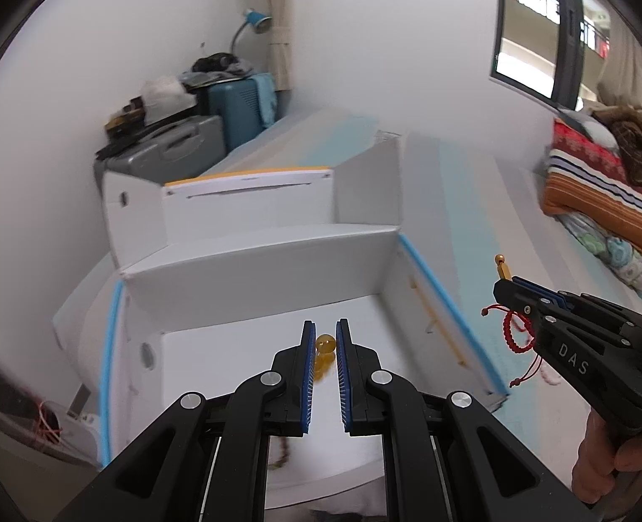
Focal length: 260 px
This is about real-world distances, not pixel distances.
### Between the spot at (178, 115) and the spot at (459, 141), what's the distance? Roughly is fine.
about 123 cm

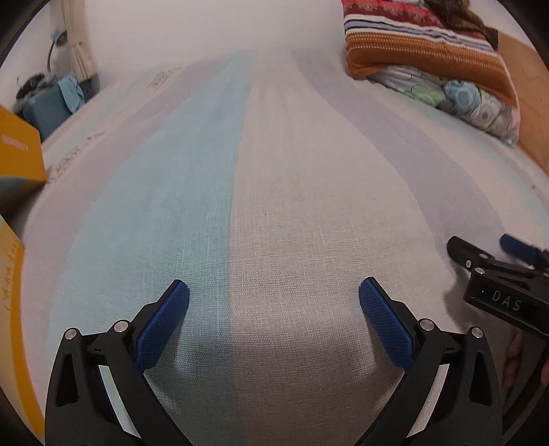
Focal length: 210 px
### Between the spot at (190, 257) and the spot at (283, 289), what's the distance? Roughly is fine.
about 6 cm

